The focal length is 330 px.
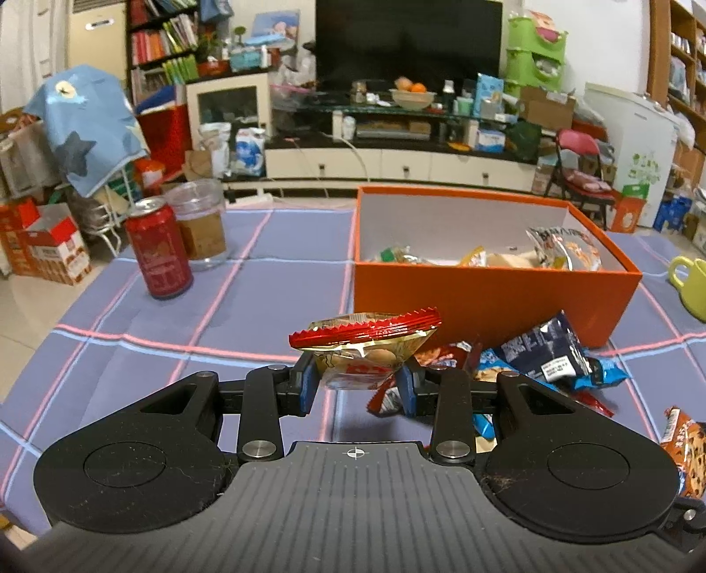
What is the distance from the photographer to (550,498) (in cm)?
4.3

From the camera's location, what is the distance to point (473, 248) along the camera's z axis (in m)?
0.422

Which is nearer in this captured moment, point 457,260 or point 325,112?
point 457,260

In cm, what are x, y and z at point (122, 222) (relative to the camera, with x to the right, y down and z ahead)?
(-101.1, -22.8, 111.9)

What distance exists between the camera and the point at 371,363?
12.7 centimetres

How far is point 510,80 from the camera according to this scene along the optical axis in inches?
63.45

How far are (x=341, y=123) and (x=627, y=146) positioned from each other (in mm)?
1679

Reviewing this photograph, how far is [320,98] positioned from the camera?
1.575 metres

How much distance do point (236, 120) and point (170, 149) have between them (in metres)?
0.409

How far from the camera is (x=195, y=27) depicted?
4.528 ft

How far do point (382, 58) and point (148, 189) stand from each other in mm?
1419

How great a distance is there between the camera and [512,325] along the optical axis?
0.275 m

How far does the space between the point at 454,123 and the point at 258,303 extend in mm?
1584

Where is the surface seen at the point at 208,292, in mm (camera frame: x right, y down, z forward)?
(-191, 20, 381)

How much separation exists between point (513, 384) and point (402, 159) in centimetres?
156.7

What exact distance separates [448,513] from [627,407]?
32.9cm

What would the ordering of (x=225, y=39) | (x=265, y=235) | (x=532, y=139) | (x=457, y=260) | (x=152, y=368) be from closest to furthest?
(x=152, y=368) < (x=457, y=260) < (x=265, y=235) < (x=532, y=139) < (x=225, y=39)

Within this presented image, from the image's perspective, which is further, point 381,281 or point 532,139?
point 532,139

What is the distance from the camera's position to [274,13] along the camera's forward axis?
1606 mm

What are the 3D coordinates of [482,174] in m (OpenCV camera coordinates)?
(0.618, -0.516, 1.546)

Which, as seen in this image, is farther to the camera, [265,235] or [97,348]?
[265,235]

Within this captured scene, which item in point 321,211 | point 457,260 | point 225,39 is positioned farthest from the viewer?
point 225,39

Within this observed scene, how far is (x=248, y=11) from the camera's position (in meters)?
1.583
